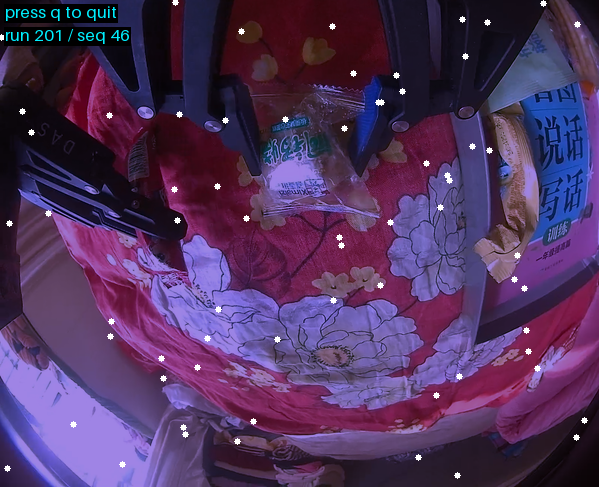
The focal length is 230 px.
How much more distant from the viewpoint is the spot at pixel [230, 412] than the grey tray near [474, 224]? 23.8 cm
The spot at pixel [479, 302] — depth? 12.3 cm
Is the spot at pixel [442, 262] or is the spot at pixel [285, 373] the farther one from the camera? the spot at pixel [285, 373]
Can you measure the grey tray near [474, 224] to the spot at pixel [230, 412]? 52.3 cm
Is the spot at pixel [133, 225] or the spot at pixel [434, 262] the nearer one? the spot at pixel [133, 225]
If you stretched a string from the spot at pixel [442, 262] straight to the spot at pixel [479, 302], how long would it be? 4.3 cm
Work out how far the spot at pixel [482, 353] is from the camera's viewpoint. 19.4 cm
